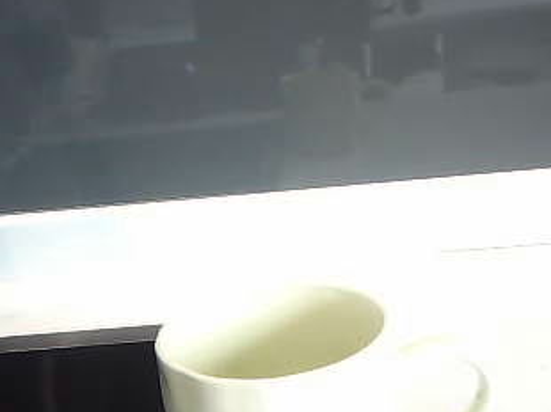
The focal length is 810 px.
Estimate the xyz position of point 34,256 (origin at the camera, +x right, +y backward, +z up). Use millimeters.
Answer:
(-191, -654, -40)

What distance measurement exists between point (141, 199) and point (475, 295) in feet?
0.91

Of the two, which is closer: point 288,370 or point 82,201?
point 288,370

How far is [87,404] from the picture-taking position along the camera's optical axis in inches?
19.50

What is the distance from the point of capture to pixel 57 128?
2.113ft

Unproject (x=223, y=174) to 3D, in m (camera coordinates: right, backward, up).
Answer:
(-0.042, -0.646, 0.025)

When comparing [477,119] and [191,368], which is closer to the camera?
[191,368]

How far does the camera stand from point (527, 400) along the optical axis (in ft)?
1.34

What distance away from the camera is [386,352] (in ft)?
0.94

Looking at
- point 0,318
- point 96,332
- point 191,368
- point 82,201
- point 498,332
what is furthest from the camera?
point 82,201

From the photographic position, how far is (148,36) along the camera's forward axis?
621 mm

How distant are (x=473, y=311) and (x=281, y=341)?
0.692 feet

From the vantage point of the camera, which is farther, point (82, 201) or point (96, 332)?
point (82, 201)

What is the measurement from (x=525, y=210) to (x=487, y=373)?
33.3 centimetres

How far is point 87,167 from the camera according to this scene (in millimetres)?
651

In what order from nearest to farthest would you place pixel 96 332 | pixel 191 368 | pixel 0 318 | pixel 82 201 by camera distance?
pixel 191 368 → pixel 96 332 → pixel 0 318 → pixel 82 201

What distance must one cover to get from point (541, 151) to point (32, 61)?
402mm

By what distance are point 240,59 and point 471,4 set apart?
0.592 feet

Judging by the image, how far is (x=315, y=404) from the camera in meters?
0.27

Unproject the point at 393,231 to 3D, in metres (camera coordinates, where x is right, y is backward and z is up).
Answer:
(0.092, -0.624, -0.020)

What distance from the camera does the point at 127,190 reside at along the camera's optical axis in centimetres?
65.5

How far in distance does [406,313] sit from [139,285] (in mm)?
218

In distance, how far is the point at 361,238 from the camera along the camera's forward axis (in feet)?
2.06
